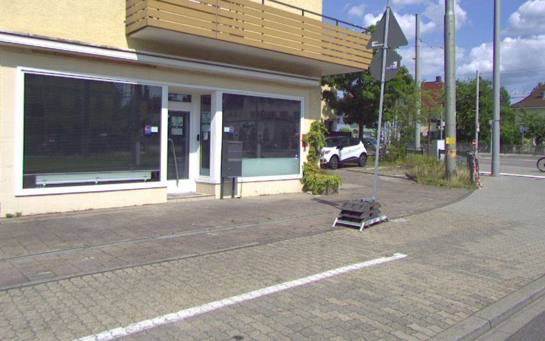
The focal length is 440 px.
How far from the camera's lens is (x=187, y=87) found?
10.0m

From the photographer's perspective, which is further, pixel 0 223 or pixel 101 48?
pixel 101 48

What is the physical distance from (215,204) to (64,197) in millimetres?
3011

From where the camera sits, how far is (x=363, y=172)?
19556 mm

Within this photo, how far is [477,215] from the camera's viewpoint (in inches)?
352

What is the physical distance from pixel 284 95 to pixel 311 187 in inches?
99.5

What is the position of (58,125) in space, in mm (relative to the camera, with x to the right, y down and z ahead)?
(-4043, -827, 8076)

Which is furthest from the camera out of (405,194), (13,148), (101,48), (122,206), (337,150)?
(337,150)

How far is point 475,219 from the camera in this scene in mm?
8530

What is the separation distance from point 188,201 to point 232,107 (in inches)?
98.0

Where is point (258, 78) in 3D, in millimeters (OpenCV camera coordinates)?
(-366, -2292, 11146)

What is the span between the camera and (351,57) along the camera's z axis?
11966mm

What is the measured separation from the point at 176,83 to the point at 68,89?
2.29 metres

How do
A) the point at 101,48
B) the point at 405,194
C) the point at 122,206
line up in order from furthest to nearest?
the point at 405,194, the point at 122,206, the point at 101,48

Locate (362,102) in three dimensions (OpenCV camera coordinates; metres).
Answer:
(5.57, -4.11, 27.12)

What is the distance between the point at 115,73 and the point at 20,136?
6.92 feet

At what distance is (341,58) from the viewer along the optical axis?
38.3ft

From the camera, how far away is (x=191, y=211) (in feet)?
28.1

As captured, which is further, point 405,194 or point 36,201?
point 405,194

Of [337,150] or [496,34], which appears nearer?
[496,34]

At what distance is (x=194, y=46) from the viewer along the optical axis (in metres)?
9.79

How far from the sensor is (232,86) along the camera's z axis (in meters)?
10.6

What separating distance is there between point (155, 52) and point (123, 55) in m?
0.94
